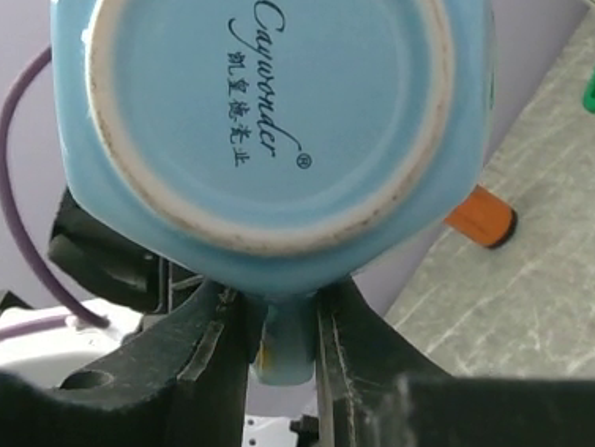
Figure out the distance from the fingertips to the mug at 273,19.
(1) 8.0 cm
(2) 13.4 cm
1
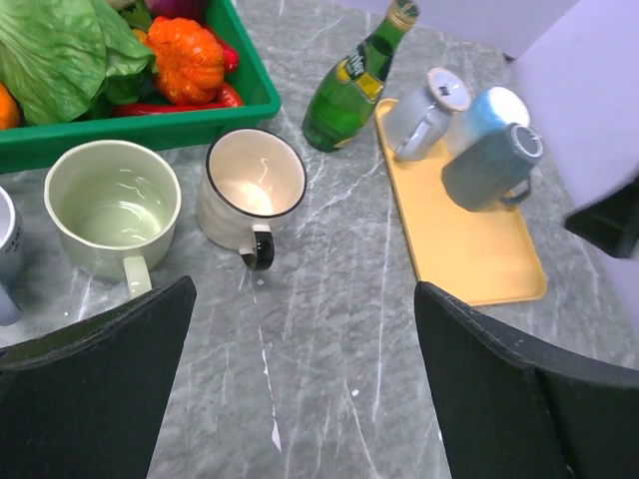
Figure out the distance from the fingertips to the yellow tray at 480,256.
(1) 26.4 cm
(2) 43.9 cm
2
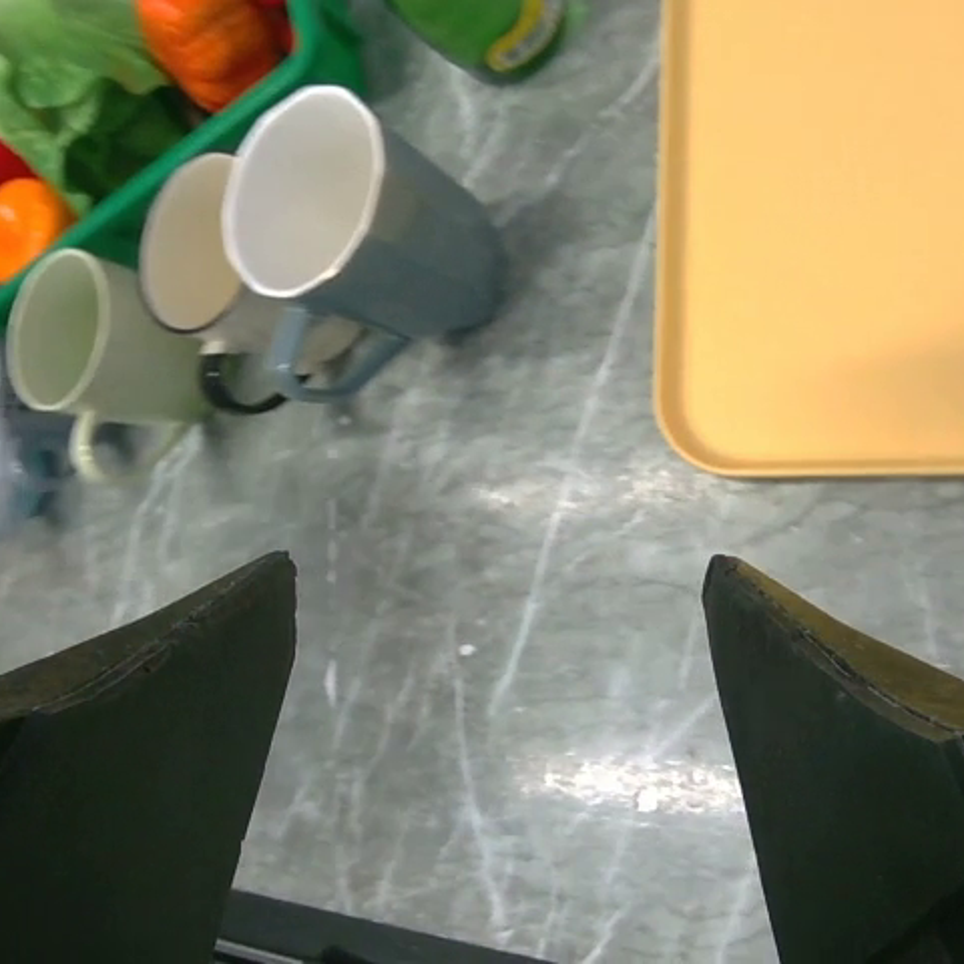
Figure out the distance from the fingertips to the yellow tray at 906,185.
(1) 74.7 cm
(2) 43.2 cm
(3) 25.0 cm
3
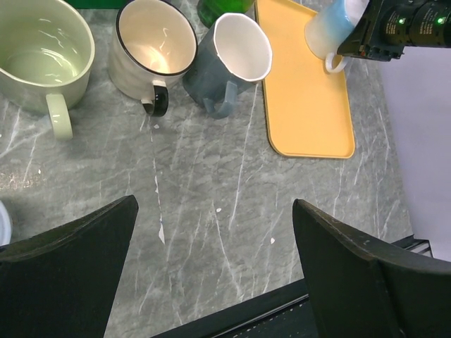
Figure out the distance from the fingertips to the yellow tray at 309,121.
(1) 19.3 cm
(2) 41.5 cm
2
